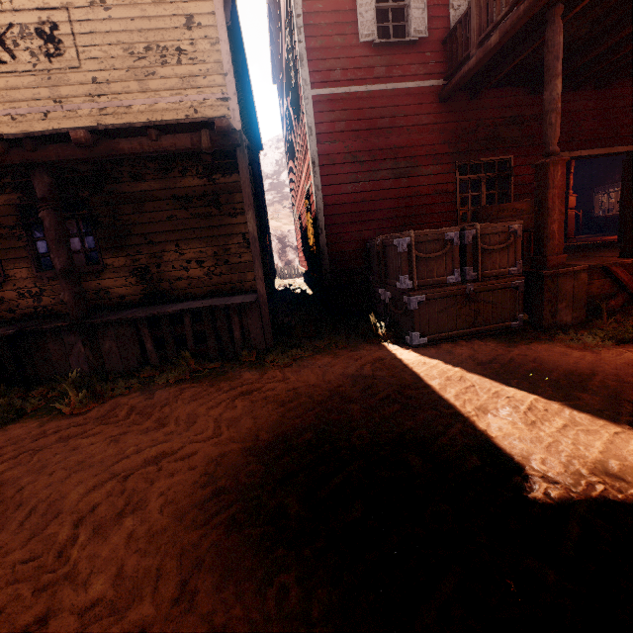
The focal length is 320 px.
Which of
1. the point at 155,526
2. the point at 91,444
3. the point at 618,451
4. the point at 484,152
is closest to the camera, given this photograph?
the point at 155,526

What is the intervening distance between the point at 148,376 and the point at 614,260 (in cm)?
775

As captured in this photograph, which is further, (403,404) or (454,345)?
(454,345)

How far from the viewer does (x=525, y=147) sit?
7.45 meters

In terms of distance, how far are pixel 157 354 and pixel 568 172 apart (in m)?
14.2

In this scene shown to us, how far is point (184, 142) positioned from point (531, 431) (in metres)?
5.61

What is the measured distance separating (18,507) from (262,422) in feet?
6.52

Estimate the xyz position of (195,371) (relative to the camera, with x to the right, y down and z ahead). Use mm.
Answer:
(-1974, 894, 5156)

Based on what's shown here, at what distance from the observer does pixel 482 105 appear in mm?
7164

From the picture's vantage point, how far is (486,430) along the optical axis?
8.96 ft

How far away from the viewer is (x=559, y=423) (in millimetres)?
2686

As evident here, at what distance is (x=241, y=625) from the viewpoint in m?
1.48

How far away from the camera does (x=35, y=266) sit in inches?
264

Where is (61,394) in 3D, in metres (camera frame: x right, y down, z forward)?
(-3.81, 1.16, 4.73)

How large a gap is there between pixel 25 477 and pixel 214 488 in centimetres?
192

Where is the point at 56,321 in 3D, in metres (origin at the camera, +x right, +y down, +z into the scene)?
(-4.51, 0.09, 5.50)

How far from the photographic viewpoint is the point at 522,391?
3320mm

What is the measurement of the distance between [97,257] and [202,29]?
16.9ft

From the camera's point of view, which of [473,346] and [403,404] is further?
[473,346]

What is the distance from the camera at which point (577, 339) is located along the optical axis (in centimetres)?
457

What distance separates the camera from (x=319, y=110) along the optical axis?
6.84 metres

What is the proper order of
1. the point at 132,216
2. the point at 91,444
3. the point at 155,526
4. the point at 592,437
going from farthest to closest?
the point at 132,216 → the point at 91,444 → the point at 592,437 → the point at 155,526

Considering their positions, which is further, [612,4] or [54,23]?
[54,23]
